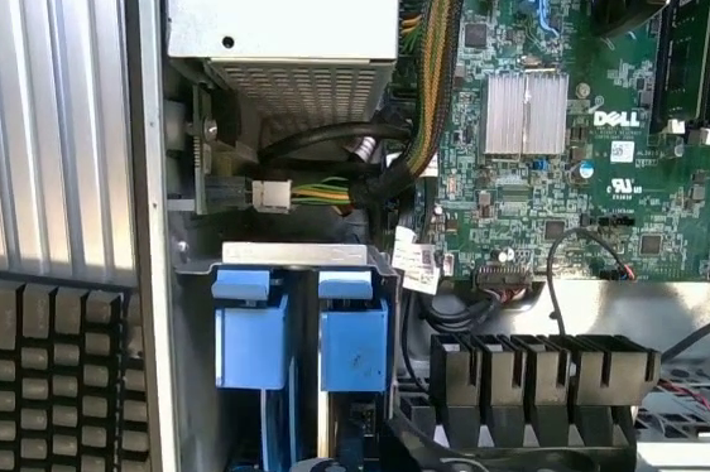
Could you tell me the width of the silver heatsink seen at (524, 104)? Answer: 4.4 cm.
Depth to the motherboard, please. Answer: 28.6 cm.
